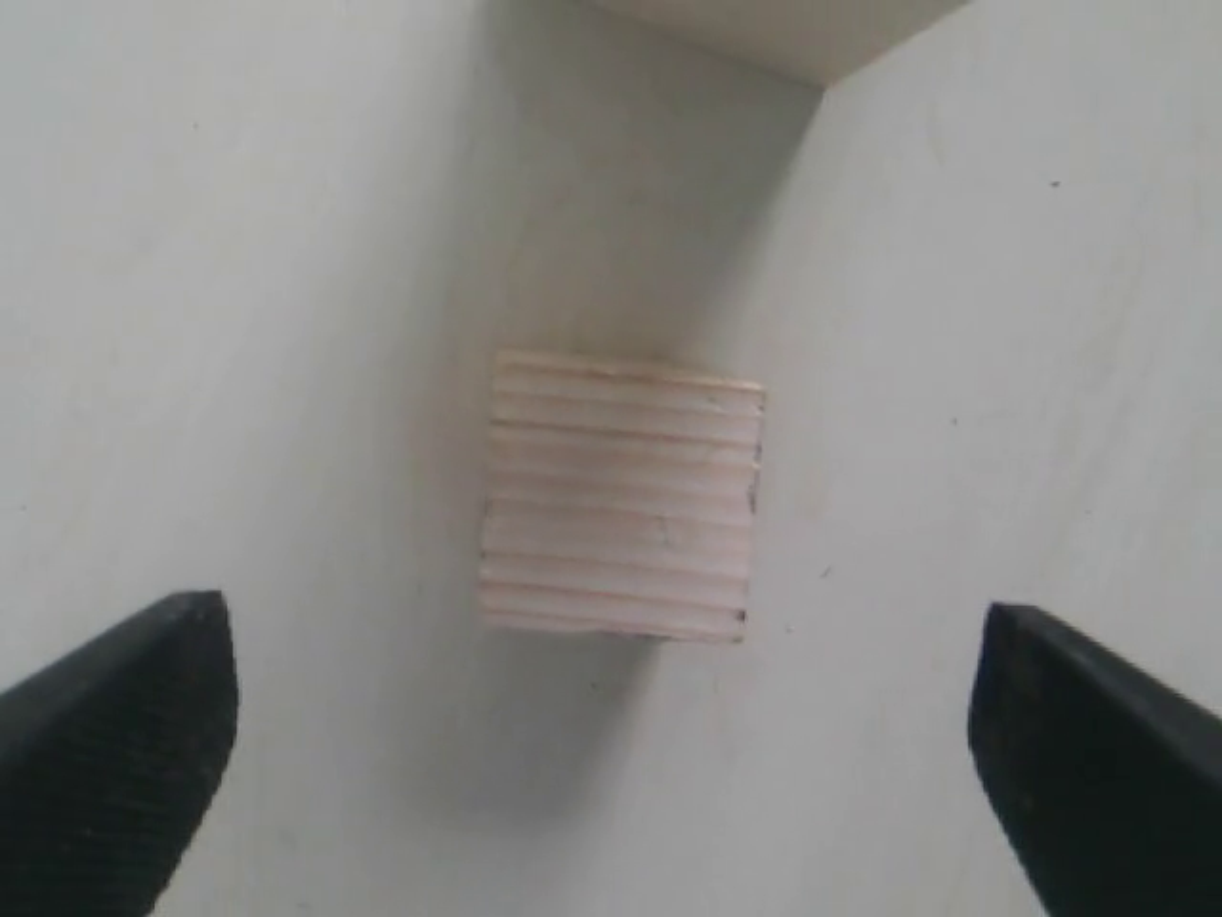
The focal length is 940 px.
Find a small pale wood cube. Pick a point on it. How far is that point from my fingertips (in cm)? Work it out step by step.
Where the fingertips would meet: pixel (620, 666), depth ≈ 12.0 cm
Small pale wood cube: pixel (621, 463), depth ≈ 16.8 cm
Forward = object depth - fingertip depth = 16.8 - 12.0 = 4.8 cm
Right of the fingertips ≈ 0.1 cm
Down from the fingertips ≈ -2.3 cm
Straight-line distance = √(forward² + right² + down²) = √(4.8² + 0.1² + (-2.3)²) = 5.3 cm
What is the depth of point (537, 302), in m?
0.21
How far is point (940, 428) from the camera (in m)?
0.23
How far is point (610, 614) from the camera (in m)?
0.17
